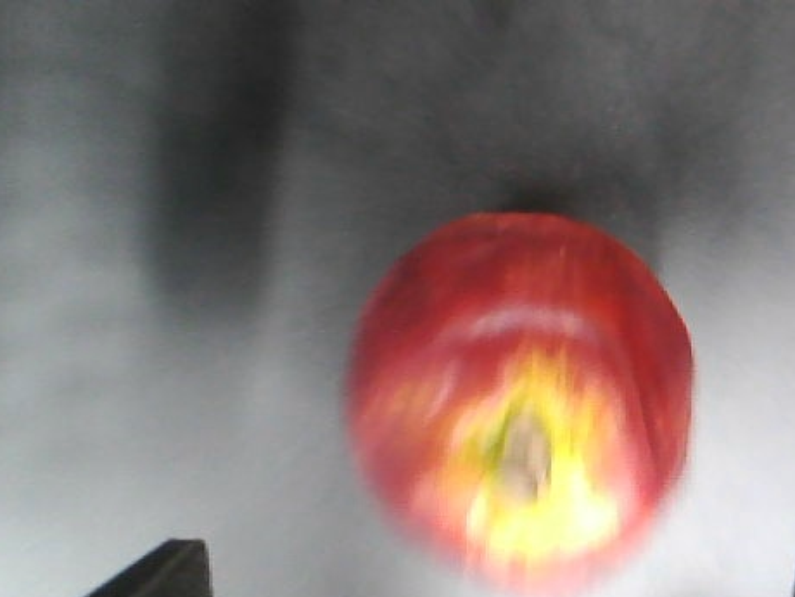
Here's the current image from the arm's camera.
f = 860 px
The real-world width of the apple at (522, 371) is close to 6 cm.
